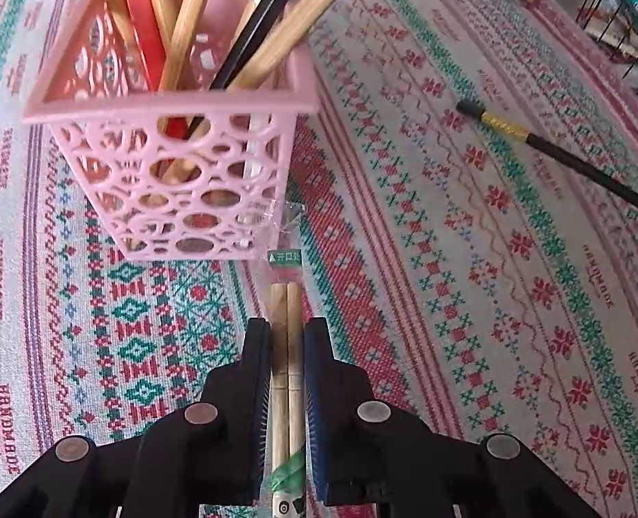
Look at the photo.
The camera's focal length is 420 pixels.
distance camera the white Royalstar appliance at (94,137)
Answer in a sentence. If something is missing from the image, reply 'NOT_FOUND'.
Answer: NOT_FOUND
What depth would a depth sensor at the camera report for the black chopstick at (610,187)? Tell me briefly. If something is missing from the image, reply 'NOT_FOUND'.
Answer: About 0.235 m.
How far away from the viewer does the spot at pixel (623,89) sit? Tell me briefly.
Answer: 0.286 m, roughly.
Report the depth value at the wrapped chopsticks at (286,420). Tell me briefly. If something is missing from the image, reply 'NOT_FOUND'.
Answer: Looks like 0.106 m.
